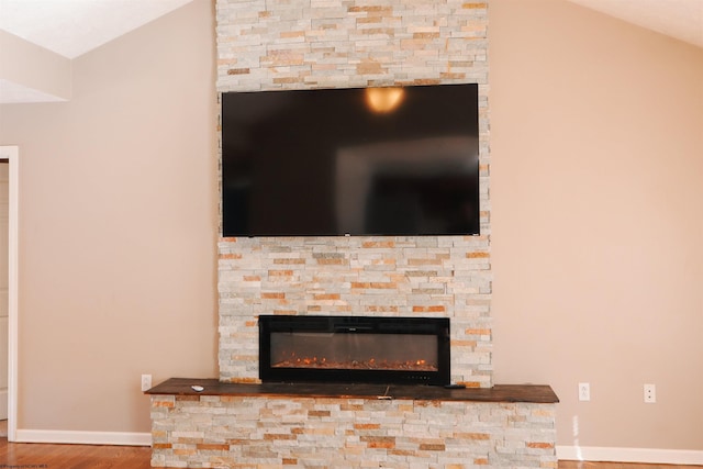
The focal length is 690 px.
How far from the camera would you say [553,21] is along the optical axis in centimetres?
421

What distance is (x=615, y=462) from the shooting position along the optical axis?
4121mm

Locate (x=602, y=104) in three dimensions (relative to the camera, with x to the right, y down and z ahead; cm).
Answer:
(152, -78, 417)

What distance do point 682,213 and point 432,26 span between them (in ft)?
6.13

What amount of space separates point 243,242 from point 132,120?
1.13 meters

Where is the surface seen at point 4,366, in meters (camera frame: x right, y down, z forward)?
(-2.56, 0.97, 5.08)

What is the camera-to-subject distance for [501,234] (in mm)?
4230

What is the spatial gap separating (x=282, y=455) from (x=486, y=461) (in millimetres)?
1163

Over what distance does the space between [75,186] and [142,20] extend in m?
1.18

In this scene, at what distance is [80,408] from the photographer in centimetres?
459

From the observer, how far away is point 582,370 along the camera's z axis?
4176 millimetres

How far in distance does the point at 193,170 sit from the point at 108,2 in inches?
44.1

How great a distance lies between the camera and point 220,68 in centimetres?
438

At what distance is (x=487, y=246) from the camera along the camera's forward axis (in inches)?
163

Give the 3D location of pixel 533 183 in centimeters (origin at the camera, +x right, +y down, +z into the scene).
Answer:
(111, -31, 421)

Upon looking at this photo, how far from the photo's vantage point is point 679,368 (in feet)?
13.5

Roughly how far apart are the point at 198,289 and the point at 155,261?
0.34m

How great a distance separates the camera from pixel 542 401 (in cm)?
377
